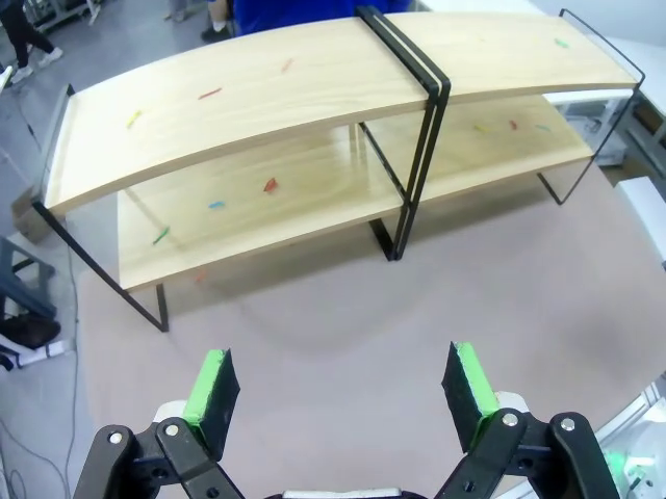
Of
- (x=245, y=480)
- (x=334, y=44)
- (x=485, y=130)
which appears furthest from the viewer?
(x=485, y=130)

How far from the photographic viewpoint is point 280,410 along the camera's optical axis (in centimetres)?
52.6

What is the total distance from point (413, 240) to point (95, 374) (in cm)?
61.1

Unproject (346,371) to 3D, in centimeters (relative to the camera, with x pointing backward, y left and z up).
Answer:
(-55.5, -1.9, -17.7)

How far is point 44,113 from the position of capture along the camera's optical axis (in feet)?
6.555

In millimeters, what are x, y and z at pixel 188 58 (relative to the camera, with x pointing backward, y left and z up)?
(-385, 172, 234)

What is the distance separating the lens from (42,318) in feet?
4.829

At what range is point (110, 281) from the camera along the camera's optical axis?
0.402 meters

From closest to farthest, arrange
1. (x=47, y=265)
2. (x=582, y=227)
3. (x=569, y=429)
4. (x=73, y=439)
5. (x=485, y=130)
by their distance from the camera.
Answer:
(x=569, y=429) < (x=485, y=130) < (x=582, y=227) < (x=73, y=439) < (x=47, y=265)

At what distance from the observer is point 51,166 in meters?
0.311

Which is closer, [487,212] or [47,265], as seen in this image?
[487,212]

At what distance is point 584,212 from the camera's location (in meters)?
0.696

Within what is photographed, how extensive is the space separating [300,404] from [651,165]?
7.619 feet

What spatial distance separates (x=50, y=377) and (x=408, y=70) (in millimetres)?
1873

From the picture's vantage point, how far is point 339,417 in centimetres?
52.2

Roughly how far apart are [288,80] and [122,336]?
498 mm

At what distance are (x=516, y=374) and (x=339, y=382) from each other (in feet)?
0.950

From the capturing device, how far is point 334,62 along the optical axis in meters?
0.374

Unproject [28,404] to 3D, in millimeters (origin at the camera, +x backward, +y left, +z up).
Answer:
(-1262, 1442, -709)

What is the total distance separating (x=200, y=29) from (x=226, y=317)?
8.657 feet

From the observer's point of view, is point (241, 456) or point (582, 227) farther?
point (582, 227)

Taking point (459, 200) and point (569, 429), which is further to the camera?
point (459, 200)

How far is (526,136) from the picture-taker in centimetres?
57.3
